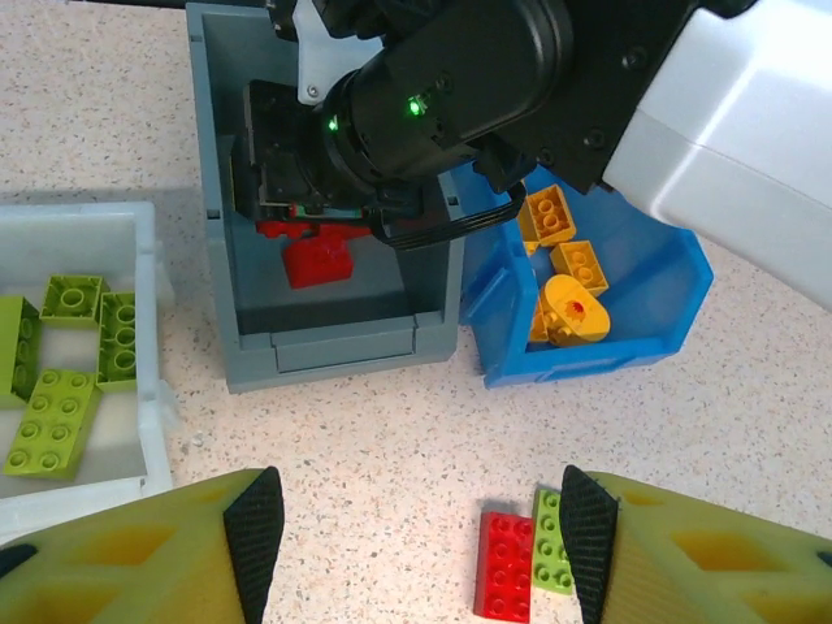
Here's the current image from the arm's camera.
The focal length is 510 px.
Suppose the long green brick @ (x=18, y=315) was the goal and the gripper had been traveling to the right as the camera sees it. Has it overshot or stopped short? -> Overshot.
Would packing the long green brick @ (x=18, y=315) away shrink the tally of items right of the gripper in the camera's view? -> No.
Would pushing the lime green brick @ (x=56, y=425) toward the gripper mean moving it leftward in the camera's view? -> No.
